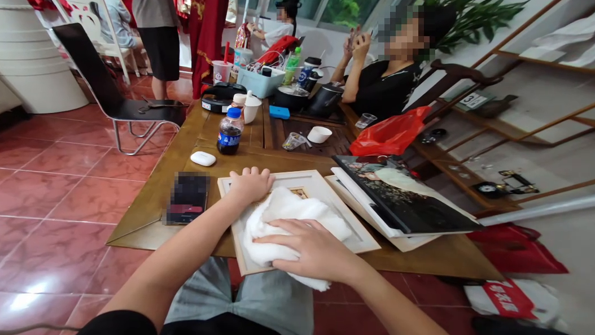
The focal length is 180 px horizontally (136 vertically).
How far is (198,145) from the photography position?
494 millimetres

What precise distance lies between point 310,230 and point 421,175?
170.0cm

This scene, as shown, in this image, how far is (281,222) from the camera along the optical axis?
28.7 centimetres

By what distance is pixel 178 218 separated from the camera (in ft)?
0.922

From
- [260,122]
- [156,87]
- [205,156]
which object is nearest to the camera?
[205,156]

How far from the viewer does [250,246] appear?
264 millimetres

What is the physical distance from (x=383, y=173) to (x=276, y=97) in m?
0.691

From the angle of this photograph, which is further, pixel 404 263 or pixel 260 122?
pixel 260 122

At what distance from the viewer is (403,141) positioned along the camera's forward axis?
807mm

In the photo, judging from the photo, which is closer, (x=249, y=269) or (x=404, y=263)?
(x=249, y=269)

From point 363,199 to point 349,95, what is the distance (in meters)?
0.950

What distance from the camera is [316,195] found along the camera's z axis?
0.443 meters

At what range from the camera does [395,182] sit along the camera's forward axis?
0.556m

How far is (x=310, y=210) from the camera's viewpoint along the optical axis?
374 millimetres

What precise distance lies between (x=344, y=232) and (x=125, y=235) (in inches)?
15.73

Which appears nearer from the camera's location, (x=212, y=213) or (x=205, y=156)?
(x=212, y=213)

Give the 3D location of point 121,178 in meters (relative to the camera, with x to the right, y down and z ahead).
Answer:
(-1.204, 0.081, 0.961)

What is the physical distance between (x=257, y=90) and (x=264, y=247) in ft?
3.038

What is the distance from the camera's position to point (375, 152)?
2.739 feet

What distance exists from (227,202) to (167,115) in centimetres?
137.4

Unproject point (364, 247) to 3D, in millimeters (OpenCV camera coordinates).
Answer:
(118, 194, 363)

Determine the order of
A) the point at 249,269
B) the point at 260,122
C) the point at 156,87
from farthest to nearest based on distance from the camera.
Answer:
the point at 156,87
the point at 260,122
the point at 249,269

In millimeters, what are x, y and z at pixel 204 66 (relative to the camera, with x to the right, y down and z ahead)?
(-762, -1121, 1490)
